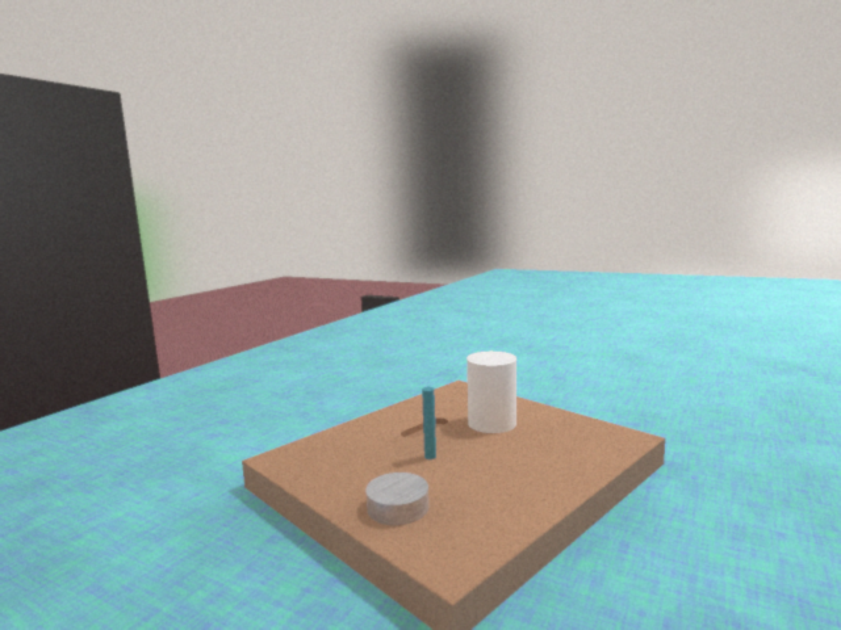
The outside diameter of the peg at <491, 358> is 3.5 cm.
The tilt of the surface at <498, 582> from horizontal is 90°.
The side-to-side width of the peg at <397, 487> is 3.3 cm.
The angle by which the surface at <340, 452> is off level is 0°.
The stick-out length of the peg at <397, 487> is 1.2 cm.
